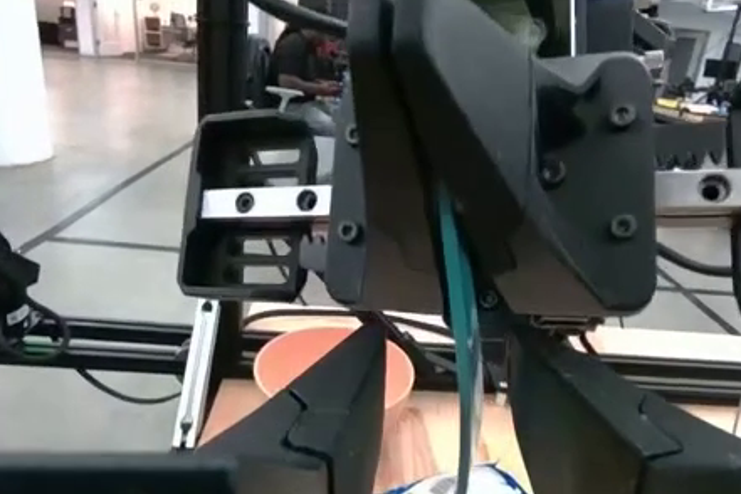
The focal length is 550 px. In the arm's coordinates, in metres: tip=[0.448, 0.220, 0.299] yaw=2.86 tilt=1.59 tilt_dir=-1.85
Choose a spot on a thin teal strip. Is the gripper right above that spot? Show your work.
Thin teal strip: pixel (457, 310)
Going straight down, the gripper lands at: (448, 344)
Error right in the picture: about 0.001 m
Error up in the picture: about 0.007 m
Picture right, in the arm's axes = (cos(yaw), sin(yaw)) = (cos(2.86), sin(2.86)) = (-0.961, 0.278)
Picture up, in the arm's axes = (-sin(yaw), cos(yaw)) = (-0.278, -0.961)
Move = error right * picture right + error up * picture up = 0.001 * (-0.961, 0.278) + 0.007 * (-0.278, -0.961) = (-0.003, -0.006) m
Target = tip + move = (0.448, 0.220) + (-0.003, -0.006) = (0.445, 0.214) m
Distance to move = sqrt((-0.003)^2 + (-0.006)^2) = 0.007 m
Lined up (within 0.02 m)? 0.007 < 0.02, so yes
